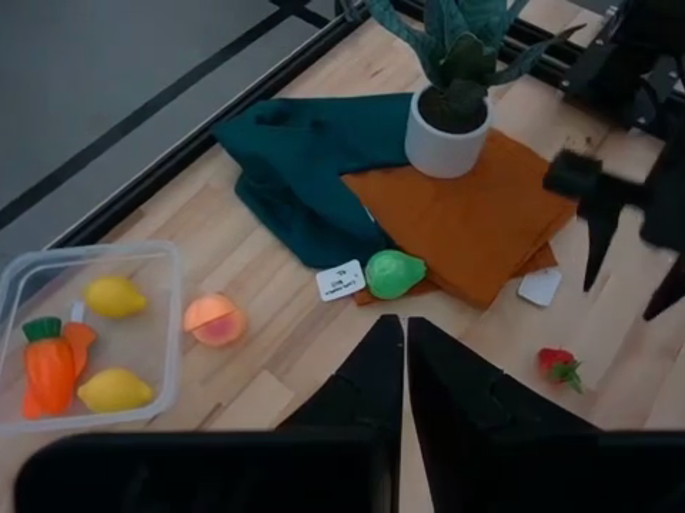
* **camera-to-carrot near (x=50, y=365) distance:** 437 mm
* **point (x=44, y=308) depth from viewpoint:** 504 mm
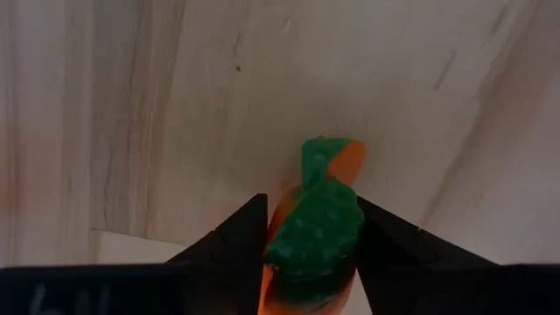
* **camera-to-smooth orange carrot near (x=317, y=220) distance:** 78 mm
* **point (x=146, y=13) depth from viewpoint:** 87 mm
